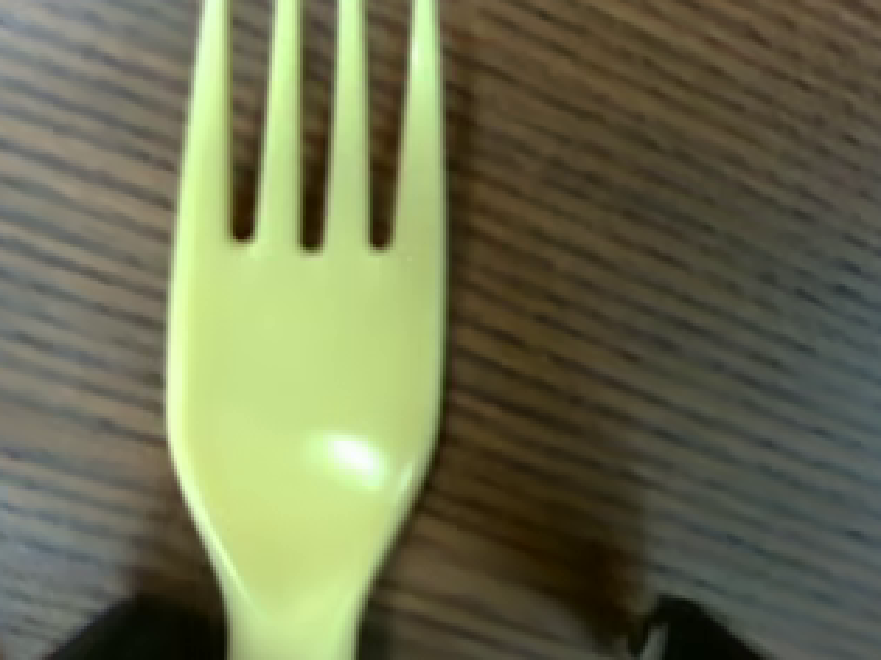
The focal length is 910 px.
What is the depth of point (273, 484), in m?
0.09
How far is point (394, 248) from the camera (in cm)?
8.5
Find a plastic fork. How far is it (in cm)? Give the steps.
Location: (304, 327)
Edge pixels: (166, 392), (438, 403)
Size in the image = sqrt((438 - 166)**2 + (403 - 392)**2) = 272 px
Actual size ~ 2.6 cm
Depth = focal length * actual size / size in the image = 910 * 2.6 / 272 = 8.7 cm
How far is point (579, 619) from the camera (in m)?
0.10
